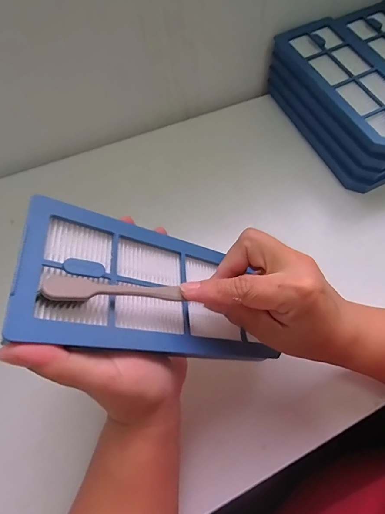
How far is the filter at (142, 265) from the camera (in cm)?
23.1
